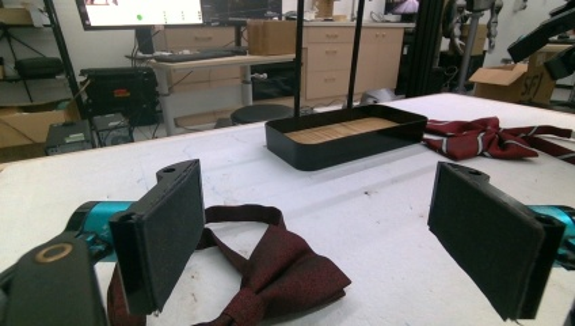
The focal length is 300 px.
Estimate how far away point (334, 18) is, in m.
2.903
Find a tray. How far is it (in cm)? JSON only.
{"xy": [351, 143], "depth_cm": 32.0}
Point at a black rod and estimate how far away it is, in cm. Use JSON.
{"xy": [358, 40], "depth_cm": 40.3}
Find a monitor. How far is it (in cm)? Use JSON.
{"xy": [105, 14], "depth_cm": 133.6}
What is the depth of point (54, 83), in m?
2.385
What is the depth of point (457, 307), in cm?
15.5
